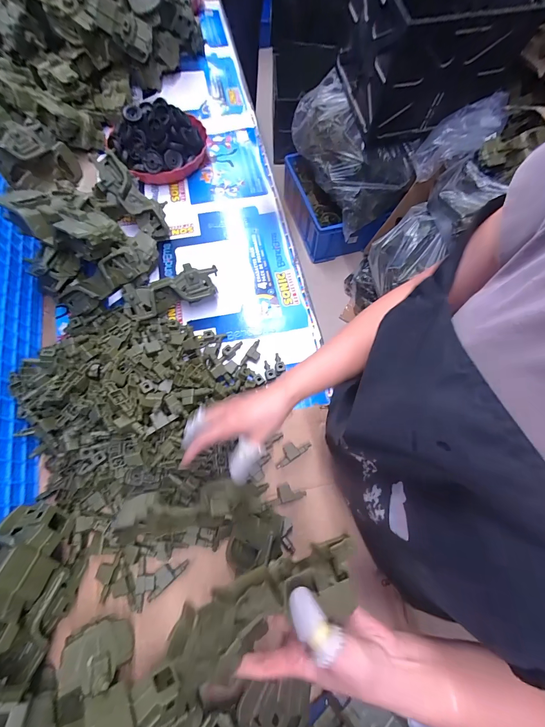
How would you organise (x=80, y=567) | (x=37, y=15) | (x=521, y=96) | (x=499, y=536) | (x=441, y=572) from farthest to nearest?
(x=521, y=96), (x=37, y=15), (x=80, y=567), (x=441, y=572), (x=499, y=536)

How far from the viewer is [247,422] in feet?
1.125

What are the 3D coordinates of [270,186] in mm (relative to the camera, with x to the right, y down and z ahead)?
(-4, -443, 737)

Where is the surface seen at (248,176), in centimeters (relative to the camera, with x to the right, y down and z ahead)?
(-6.1, -46.8, 73.7)

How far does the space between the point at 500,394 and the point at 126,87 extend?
1.115m

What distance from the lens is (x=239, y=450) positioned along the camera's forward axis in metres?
0.346

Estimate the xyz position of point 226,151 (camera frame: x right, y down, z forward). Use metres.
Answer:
(-0.122, -0.566, 0.789)

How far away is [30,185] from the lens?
64.4 cm

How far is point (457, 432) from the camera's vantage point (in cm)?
18.0

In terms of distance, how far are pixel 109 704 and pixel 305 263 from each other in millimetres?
1584

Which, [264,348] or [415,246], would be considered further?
[415,246]

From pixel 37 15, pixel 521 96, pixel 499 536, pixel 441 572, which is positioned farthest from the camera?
pixel 521 96

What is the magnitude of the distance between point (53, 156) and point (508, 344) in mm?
926

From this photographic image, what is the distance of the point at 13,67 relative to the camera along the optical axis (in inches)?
27.36

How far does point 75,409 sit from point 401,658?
1.601 feet

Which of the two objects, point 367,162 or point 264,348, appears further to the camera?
point 367,162

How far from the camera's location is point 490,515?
169mm

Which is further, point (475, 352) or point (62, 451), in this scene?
point (62, 451)

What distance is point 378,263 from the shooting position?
44.62 inches

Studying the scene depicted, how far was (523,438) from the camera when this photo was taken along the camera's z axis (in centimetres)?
15.3

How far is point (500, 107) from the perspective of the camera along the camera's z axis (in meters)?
0.989

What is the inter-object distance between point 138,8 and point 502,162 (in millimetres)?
1033

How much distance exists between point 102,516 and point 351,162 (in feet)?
4.448
